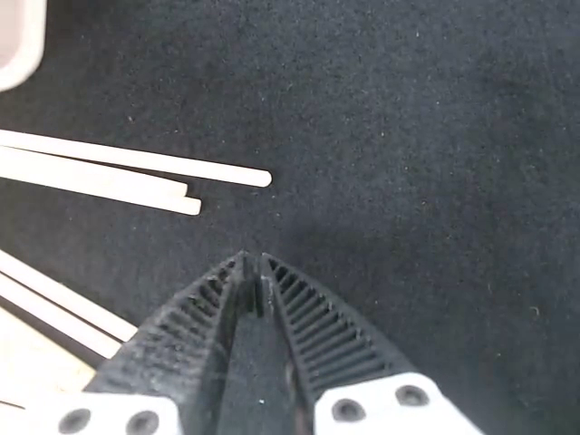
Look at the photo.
- the surface at (517, 403) depth estimate: 13.9 cm
- est. distance the surface at (422, 321) to the surface at (366, 79): 9.0 cm
- camera-to-surface at (366, 79) distance: 15.5 cm
- camera-to-surface at (538, 50) distance: 15.5 cm
